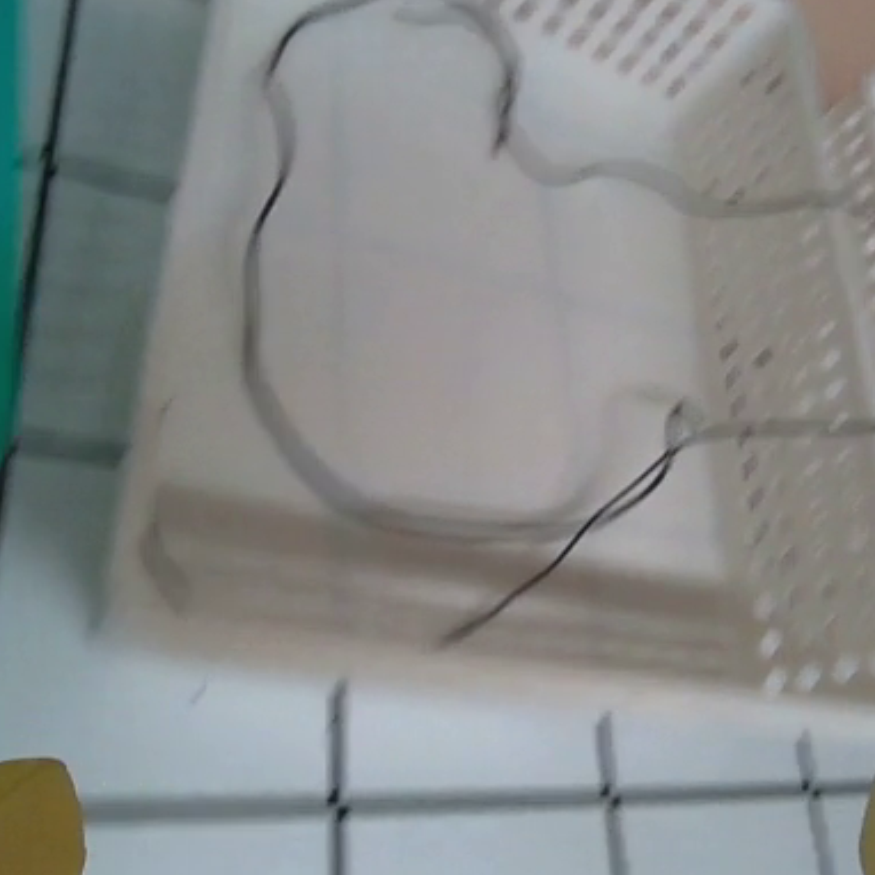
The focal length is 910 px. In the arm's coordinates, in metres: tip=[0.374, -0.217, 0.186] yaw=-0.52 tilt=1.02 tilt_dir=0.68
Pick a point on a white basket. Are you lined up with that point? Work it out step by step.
White basket: pixel (775, 587)
Spot straight below the gripper: (118, 873)
Offset right in the image ≈ 0.222 m
Offset up in the image ≈ 0.105 m
Image right, in the arm's axes = (cos(yaw), sin(yaw)) = (cos(-0.52), sin(-0.52)) = (0.868, -0.497)
Image up, in the arm's axes = (-sin(yaw), cos(yaw)) = (0.497, 0.868)
Move = offset right × image right + offset up × image up = 0.222 × (0.868, -0.497) + 0.105 × (0.497, 0.868) = (0.245, -0.019) m
Target = tip + move = (0.374, -0.217) + (0.245, -0.019) = (0.619, -0.236) m
Distance to move = √(0.245² + (-0.019)²) = 0.246 m
Lined up (within 0.02 m)? 0.246 ≥ 0.02, so no
